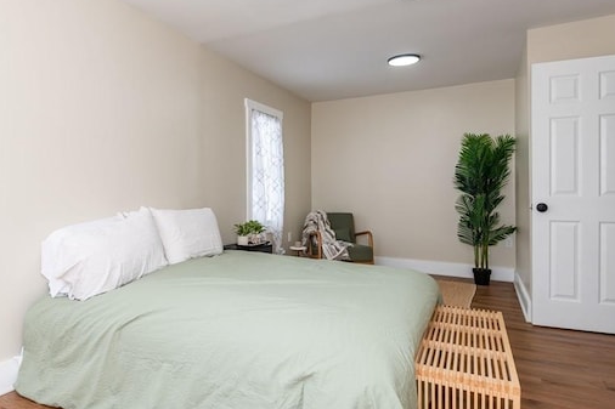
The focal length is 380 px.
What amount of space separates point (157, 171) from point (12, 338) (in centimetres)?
141

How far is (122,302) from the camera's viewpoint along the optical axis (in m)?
1.74

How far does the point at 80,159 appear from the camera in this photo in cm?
228

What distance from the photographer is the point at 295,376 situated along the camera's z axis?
4.18 feet

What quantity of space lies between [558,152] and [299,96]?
10.4ft

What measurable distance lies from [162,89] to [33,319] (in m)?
1.86

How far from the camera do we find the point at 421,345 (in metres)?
1.67

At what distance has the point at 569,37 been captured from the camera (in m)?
3.22

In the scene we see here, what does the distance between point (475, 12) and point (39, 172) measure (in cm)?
318

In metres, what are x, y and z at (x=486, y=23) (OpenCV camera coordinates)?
(1.41, -1.44, 3.14)

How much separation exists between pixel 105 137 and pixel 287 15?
1.61m

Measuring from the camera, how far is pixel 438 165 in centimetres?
502

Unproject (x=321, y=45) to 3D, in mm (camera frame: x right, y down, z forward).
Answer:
(118, -1448, 3469)

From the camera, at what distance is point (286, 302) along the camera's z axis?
5.49 ft

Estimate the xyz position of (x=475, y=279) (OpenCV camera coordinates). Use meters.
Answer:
(1.92, 0.87, 4.54)

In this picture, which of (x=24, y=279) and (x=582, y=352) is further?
(x=582, y=352)

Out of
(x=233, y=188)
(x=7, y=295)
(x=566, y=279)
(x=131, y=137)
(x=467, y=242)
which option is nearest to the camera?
(x=7, y=295)

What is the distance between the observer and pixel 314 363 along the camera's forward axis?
1.27 metres

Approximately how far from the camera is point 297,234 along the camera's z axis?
5.16 metres

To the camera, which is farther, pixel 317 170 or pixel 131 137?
pixel 317 170

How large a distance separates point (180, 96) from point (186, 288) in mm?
1866

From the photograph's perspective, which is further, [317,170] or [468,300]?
[317,170]

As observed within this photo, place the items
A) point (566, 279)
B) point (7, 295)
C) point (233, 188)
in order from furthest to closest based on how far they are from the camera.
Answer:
point (233, 188) → point (566, 279) → point (7, 295)
